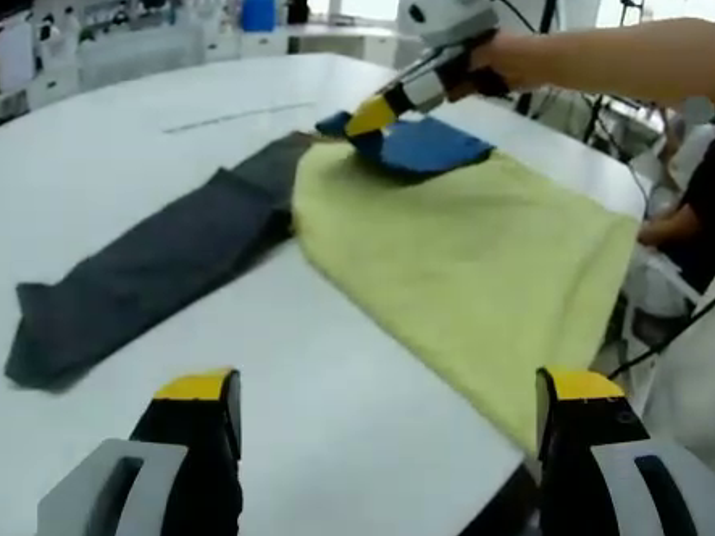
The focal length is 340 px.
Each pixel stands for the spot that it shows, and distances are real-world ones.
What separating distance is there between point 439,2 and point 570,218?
275mm

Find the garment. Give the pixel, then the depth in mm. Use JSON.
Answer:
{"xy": [478, 252], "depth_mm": 283}

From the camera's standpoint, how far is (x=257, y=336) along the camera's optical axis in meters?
0.21

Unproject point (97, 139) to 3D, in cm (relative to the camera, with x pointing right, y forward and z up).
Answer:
(-44.9, 42.7, 19.8)

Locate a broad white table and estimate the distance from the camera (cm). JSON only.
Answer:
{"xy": [97, 155], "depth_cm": 38.6}

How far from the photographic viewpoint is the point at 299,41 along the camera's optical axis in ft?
9.23

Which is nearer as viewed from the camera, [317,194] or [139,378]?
[139,378]

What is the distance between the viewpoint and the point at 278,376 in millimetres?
194

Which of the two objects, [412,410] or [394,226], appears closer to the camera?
[412,410]

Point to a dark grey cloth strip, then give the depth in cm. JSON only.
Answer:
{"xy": [147, 268], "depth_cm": 23.5}

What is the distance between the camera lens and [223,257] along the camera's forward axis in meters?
0.25

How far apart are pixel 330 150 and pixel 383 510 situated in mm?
382

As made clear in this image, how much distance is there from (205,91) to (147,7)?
5.73 metres

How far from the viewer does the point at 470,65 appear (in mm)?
250

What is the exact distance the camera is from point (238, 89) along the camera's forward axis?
24.92 inches

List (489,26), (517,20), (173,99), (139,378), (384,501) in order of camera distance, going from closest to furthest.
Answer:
(384,501) < (139,378) < (489,26) < (173,99) < (517,20)

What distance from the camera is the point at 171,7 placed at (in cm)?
381.7

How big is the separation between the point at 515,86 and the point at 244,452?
357 mm

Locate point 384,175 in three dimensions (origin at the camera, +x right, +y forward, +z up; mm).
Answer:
(30, 370, 103)

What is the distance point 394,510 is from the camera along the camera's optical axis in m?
0.14
